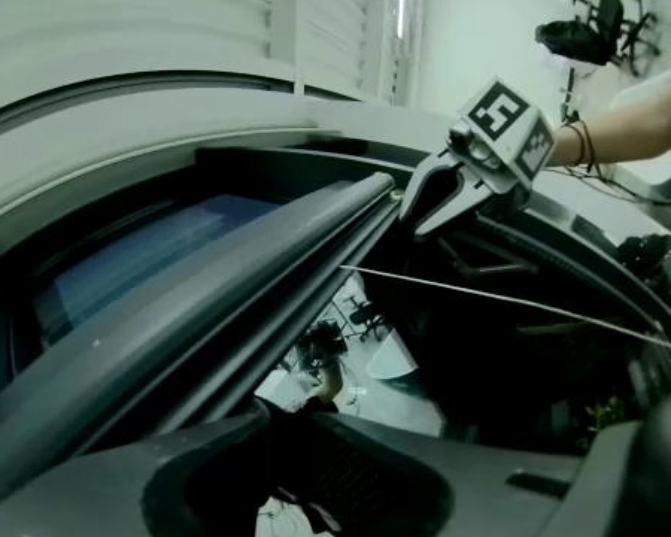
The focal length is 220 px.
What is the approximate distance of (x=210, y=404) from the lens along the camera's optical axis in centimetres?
10.7

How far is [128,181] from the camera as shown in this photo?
0.514m

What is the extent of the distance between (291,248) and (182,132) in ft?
2.563

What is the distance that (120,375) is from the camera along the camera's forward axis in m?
0.079

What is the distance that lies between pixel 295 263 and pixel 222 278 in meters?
0.070

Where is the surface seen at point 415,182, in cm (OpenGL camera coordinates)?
(10.2, 10.9, -28.3)

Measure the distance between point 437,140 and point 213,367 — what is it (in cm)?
138.1

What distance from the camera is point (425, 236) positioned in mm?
262

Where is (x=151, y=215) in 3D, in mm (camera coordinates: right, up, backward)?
(-601, 200, -600)

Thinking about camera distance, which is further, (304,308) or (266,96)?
(266,96)

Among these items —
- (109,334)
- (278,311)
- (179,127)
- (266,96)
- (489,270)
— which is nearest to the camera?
(109,334)

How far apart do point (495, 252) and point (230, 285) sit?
51.2 centimetres

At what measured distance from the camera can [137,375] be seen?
86 millimetres

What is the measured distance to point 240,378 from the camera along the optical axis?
0.127 m

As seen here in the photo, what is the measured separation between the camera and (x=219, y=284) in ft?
0.485

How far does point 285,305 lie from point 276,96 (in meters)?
1.353

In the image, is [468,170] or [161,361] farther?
[468,170]

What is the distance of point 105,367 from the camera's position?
77 millimetres

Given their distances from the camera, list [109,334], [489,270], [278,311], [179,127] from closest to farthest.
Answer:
[109,334] → [278,311] → [489,270] → [179,127]

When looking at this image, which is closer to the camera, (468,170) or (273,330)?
(273,330)

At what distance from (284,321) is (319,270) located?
0.073 metres

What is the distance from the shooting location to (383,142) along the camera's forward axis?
1.222 metres

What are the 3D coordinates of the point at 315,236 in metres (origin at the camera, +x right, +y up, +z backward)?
(-0.021, 0.034, -0.237)
